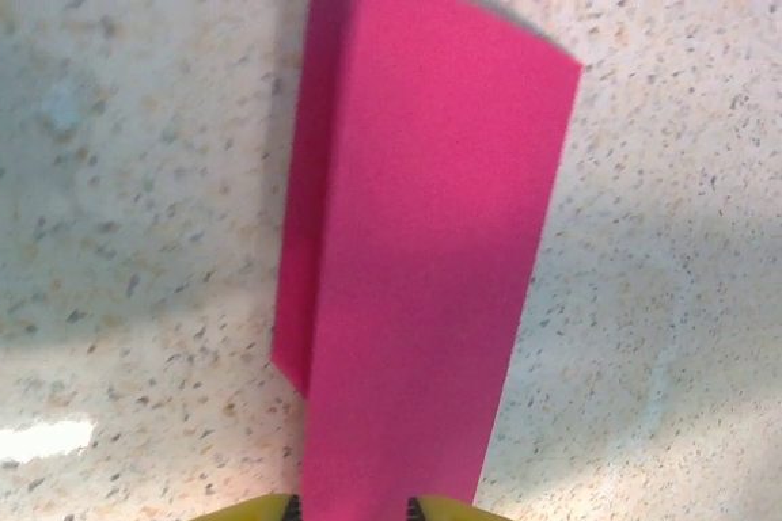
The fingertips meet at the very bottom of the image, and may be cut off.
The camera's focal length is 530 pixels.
Is the fingertip distance to the pink paper seen at [429, 272] shorter than 4 centimetres? True or false? -> False.
